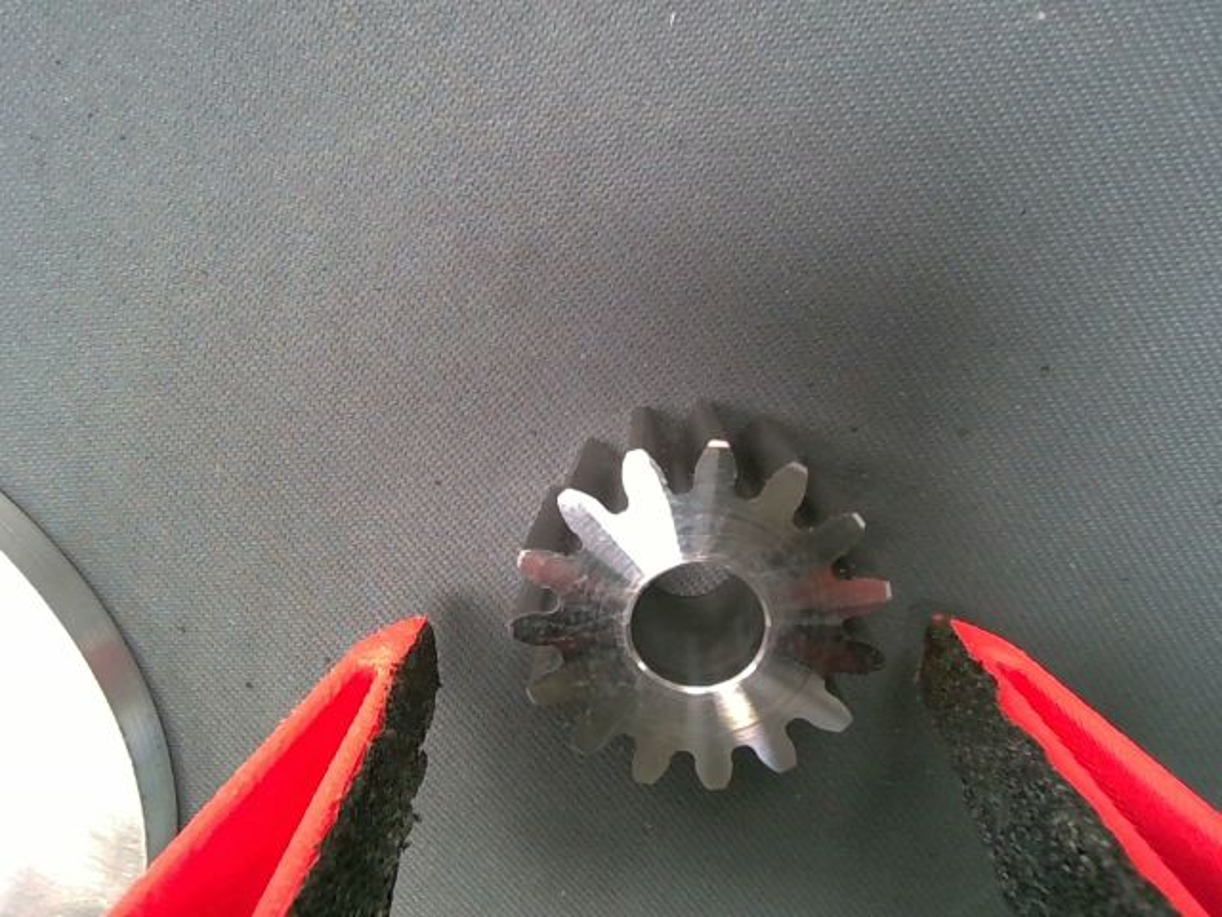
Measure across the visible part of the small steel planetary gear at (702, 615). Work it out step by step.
Real span: about 3.8 cm
Opposite edges: (572, 480), (801, 719)
Span in the image = sqrt((801 - 572)^2 + (719 - 480)^2) = 331 px
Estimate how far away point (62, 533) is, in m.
0.108
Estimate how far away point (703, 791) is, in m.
0.114
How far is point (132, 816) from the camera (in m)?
0.113
